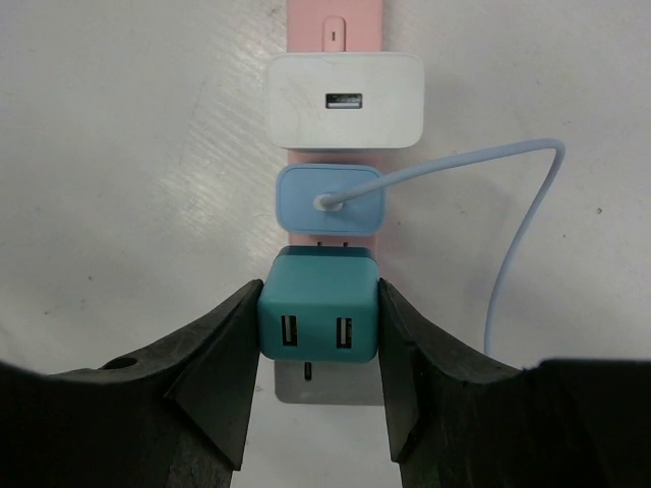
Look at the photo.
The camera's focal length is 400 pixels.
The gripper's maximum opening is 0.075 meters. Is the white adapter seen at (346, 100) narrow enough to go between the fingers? yes
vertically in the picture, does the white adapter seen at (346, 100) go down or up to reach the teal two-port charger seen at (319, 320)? down
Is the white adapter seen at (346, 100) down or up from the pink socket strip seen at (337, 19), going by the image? down
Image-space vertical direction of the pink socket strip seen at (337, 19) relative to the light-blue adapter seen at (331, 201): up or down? up
